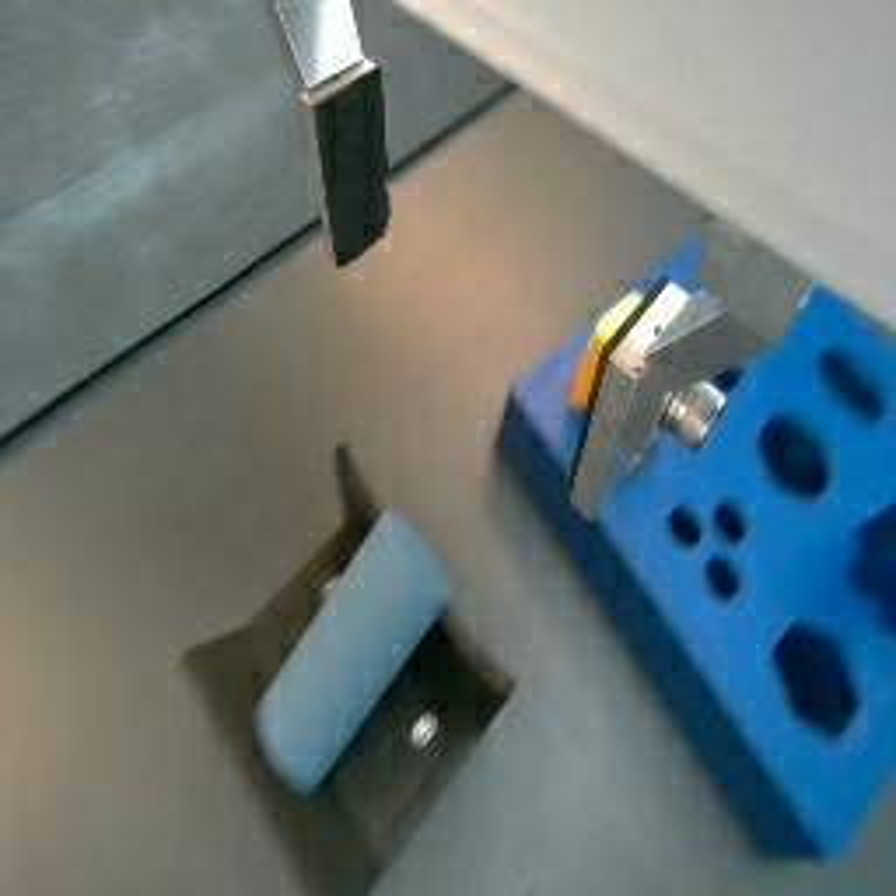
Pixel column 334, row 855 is 2.4 centimetres above the tabletop.
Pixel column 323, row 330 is 0.0 centimetres above the tabletop.
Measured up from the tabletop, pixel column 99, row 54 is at 9.3 centimetres.
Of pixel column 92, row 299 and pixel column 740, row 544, pixel column 92, row 299 is lower.
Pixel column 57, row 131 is 7.8 centimetres above the tabletop.
